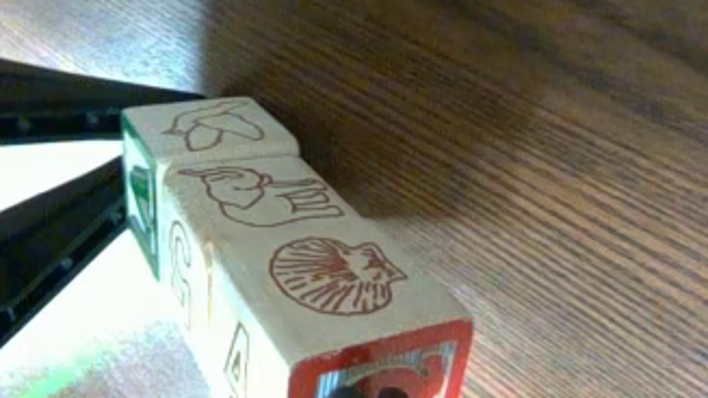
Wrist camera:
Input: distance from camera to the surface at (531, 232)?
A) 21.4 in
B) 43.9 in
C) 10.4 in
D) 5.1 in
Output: D
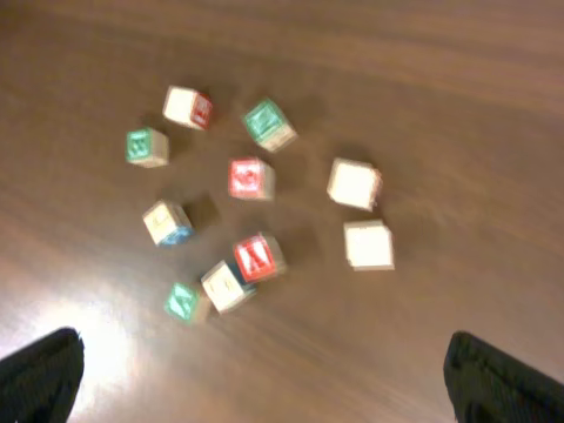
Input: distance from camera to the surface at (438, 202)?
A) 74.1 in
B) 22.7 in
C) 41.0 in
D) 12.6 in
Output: D
